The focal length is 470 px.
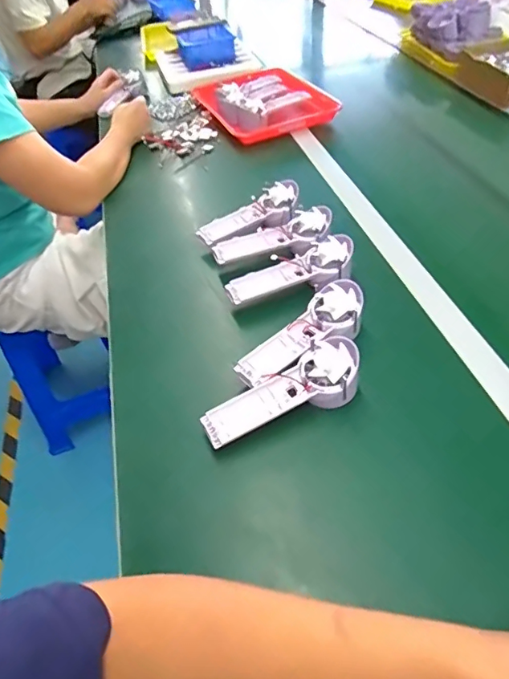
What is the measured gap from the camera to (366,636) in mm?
286

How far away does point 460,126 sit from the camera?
4.443 ft

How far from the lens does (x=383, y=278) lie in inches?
25.36

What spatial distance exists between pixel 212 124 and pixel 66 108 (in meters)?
0.40

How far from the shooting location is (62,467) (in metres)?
1.31

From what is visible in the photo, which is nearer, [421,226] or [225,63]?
[225,63]

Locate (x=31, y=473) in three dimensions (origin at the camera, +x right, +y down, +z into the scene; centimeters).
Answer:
(-61.9, 37.4, 131.5)

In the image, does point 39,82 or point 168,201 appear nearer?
point 168,201

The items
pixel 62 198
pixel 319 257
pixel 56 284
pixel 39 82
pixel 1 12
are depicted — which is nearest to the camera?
pixel 319 257

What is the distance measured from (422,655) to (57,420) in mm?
1228

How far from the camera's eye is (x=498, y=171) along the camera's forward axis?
1.33 meters

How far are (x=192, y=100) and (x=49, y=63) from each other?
85.9 cm

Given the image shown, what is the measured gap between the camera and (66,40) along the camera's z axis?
1656mm

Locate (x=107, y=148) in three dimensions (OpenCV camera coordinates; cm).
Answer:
(-28.3, -36.6, 91.0)

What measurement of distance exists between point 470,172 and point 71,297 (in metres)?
1.20

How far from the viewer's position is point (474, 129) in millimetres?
1324

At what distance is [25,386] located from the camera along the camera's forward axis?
129.7 centimetres

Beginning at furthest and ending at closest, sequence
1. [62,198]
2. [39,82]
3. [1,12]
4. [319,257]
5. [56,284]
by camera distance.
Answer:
[39,82], [1,12], [56,284], [62,198], [319,257]

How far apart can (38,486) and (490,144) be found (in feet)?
5.12

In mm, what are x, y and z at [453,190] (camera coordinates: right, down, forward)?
(628, -470, 1496)

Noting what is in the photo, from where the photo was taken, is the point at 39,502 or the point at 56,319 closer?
the point at 56,319

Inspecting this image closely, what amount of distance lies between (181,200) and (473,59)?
2.318 feet

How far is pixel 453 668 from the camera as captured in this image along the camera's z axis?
26.5 centimetres
